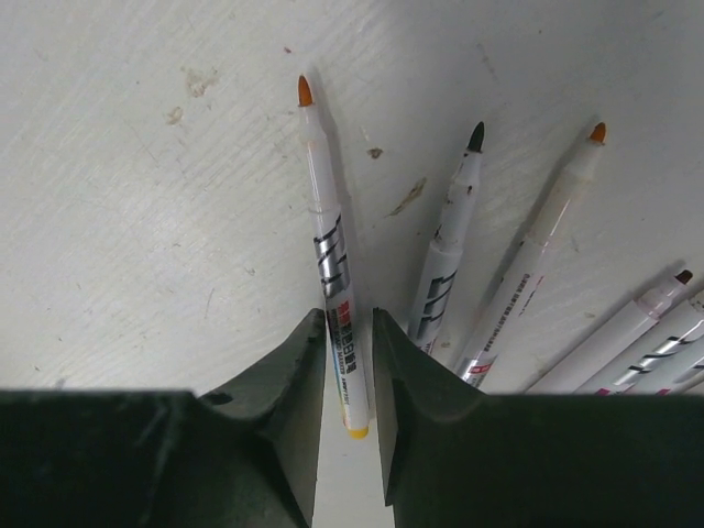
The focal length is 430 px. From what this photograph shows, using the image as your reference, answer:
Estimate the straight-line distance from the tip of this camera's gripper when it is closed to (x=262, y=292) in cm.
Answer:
3.3

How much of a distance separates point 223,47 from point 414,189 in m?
0.065

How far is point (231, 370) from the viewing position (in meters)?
0.178

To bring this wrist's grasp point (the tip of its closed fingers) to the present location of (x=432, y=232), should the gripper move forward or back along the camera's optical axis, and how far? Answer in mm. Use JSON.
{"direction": "back", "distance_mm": 18}

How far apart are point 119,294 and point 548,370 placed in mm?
163

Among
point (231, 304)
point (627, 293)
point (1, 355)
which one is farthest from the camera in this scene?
point (1, 355)

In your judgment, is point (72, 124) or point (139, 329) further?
point (139, 329)

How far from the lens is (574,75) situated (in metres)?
0.103

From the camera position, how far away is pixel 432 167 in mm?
121

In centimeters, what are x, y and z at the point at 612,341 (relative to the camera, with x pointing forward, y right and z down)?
(13.3, 8.1, 2.3)

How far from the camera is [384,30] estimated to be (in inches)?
4.15

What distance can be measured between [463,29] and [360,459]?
0.173 meters

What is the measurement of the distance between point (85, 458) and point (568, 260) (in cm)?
12.9

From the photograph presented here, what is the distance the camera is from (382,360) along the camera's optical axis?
0.108 metres

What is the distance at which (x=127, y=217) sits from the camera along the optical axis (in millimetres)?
147

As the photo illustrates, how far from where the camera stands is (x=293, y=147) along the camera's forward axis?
0.409 ft

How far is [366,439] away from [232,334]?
0.243ft

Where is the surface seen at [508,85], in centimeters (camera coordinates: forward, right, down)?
(10.7, 3.9, -4.6)

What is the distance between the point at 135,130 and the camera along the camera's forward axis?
13.0cm

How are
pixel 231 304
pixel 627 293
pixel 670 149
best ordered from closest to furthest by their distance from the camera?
pixel 670 149, pixel 627 293, pixel 231 304

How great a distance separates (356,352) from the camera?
153 mm

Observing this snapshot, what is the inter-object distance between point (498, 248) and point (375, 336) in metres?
0.046

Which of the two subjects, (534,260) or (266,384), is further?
(534,260)

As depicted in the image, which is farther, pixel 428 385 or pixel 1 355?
pixel 1 355

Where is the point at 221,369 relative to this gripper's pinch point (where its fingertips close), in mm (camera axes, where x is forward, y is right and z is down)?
(29, -54, 25)

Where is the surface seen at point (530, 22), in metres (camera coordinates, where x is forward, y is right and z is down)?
(0.100, 0.042, -0.057)

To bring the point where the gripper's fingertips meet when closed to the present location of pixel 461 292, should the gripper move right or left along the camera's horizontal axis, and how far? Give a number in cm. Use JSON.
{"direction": "right", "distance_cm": 3.7}
